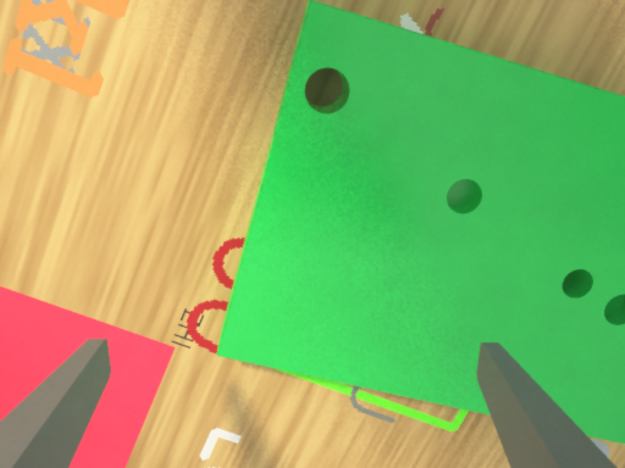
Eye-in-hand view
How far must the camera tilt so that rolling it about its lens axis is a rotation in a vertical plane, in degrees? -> 71
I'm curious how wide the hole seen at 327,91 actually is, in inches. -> 0.5
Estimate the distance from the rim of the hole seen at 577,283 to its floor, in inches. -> 0.5
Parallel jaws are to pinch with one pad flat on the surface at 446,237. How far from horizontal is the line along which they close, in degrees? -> 90
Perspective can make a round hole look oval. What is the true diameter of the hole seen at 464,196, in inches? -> 0.5
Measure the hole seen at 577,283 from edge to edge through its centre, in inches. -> 0.4
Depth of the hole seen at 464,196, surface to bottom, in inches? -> 0.3
